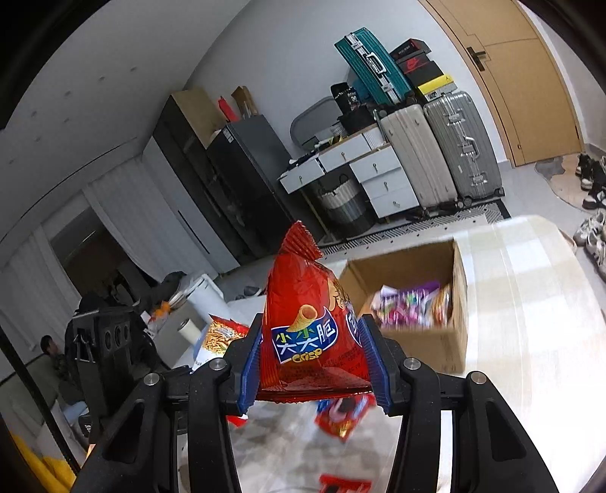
Question: I need to know if pixel <339, 74> is closer than 3 m to the camera.
Answer: yes

Question: Find a red crisp bag and give the pixel. It may not be in the frame, in which case answer "not visible".
Answer: <303, 322>

Question: distance camera pixel <444, 203>
Answer: Its depth is about 1.57 m.

